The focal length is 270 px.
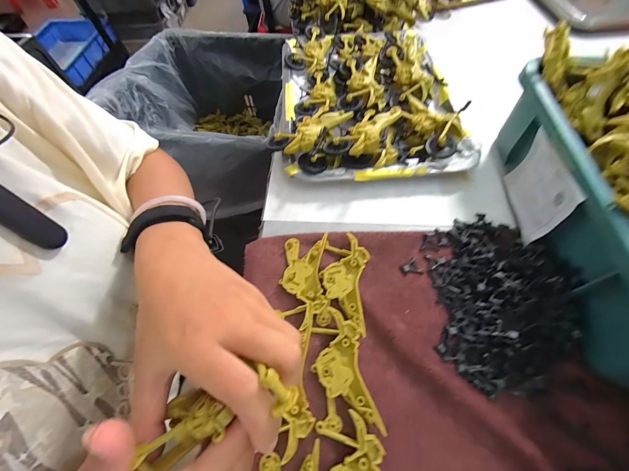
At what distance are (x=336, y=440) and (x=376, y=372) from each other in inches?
2.48

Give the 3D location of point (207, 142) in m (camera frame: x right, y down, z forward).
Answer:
(-0.222, -0.193, 0.569)

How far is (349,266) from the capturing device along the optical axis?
29.8 centimetres

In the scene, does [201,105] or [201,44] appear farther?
[201,105]

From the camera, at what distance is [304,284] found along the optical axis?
29.0cm

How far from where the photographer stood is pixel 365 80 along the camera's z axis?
404 millimetres

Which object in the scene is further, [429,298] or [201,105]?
[201,105]

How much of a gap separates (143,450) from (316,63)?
53.8 centimetres

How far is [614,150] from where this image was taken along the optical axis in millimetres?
241

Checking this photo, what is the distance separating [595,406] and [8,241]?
0.45 metres

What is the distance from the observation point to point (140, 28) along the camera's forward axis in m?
1.90

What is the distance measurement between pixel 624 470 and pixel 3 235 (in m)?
0.46

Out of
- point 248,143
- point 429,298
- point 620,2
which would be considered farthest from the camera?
point 620,2

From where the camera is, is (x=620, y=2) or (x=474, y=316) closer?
(x=474, y=316)

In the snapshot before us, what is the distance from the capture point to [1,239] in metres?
0.16

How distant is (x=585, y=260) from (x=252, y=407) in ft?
0.99

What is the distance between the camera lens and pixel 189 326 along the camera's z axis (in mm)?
148

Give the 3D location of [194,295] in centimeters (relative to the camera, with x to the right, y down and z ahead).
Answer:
(-7.2, 3.6, 16.4)

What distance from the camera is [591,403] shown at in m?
0.23

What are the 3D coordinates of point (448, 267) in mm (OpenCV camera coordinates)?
(146, 35, 296)

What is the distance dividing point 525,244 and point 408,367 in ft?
0.63

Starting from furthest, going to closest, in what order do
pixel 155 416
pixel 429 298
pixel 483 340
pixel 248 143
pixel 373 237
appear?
pixel 248 143
pixel 373 237
pixel 429 298
pixel 483 340
pixel 155 416

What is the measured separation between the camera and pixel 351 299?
0.907 feet
